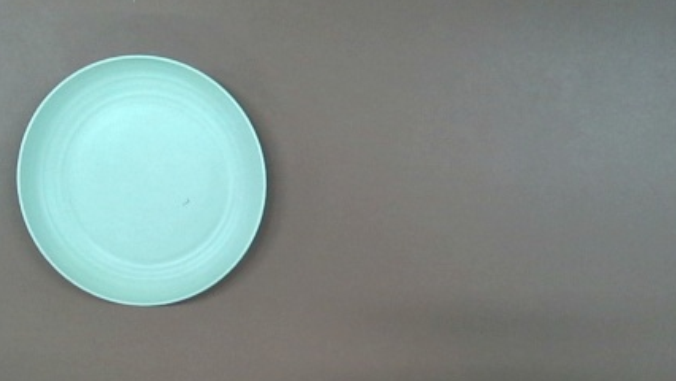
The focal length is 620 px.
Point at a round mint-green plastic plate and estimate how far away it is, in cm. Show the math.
Location: (142, 172)
Endpoints: (142, 56), (142, 305)
Size in pixels = 305 - 56 = 249 px
Actual size ~ 22.8 cm
Distance = focal length * actual size / size in pixels = 620 * 22.8 / 249 = 56.8 cm
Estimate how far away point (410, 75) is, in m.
0.566
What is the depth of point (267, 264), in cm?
59.3
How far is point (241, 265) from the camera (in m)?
0.593
